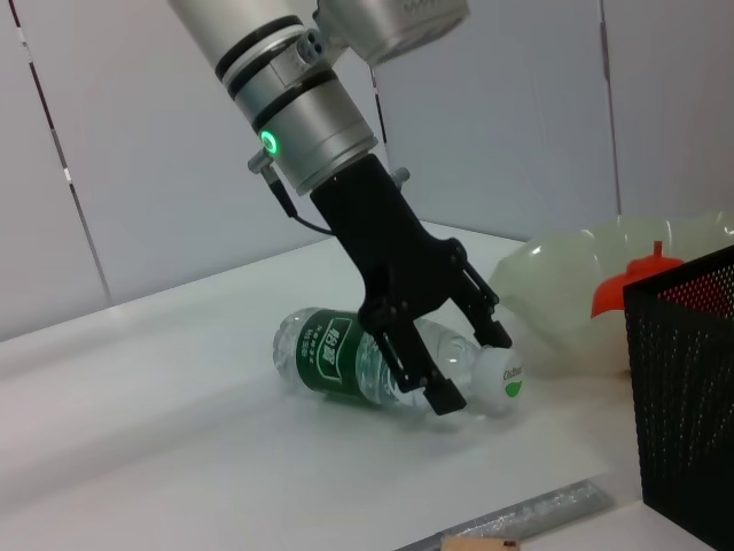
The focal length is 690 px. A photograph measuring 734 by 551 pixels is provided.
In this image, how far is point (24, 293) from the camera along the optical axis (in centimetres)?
79.9

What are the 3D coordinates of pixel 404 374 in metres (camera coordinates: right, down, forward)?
(0.015, 0.051, 0.363)

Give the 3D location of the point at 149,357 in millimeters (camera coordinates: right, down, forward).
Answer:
(-207, 74, 643)

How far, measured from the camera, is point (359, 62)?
3.012ft

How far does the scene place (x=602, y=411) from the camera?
413 millimetres

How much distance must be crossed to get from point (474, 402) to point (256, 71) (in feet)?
0.756

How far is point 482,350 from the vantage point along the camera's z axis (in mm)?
415

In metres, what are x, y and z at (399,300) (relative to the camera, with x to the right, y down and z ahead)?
(0.013, 0.012, 0.363)

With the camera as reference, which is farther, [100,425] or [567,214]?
[567,214]

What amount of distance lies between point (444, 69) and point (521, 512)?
58.5 centimetres

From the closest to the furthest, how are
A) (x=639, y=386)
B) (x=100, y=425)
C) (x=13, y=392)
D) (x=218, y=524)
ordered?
(x=639, y=386), (x=218, y=524), (x=100, y=425), (x=13, y=392)

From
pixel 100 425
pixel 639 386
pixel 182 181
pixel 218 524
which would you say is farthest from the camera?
pixel 182 181

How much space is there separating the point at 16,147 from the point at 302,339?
480 mm

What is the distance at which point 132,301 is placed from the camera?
0.835 m

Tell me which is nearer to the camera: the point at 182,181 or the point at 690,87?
the point at 690,87

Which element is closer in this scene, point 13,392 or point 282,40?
point 282,40

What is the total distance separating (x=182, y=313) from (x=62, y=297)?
0.171 metres

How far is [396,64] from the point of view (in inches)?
34.53

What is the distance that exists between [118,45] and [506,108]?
1.433ft

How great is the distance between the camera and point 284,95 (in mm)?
348

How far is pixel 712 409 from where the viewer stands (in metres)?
0.272

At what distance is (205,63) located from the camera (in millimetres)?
833

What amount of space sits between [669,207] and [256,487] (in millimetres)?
405
